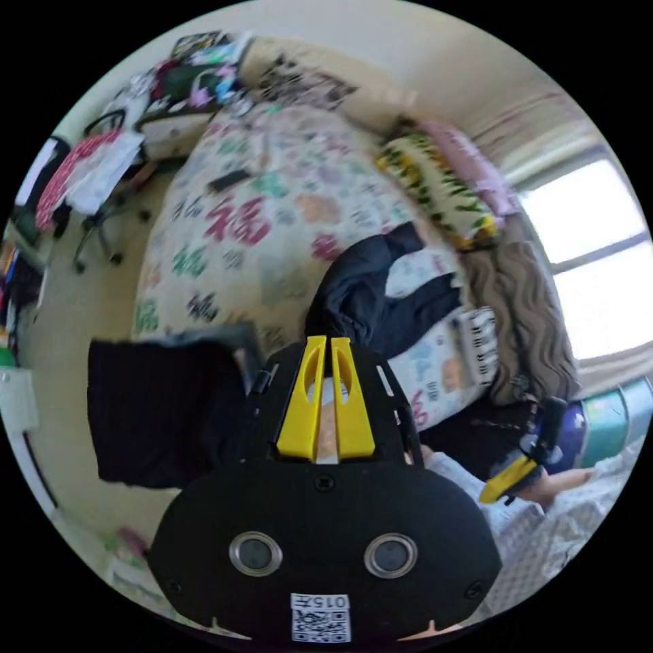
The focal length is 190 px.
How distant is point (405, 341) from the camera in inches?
26.63

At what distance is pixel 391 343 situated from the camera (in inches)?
25.47
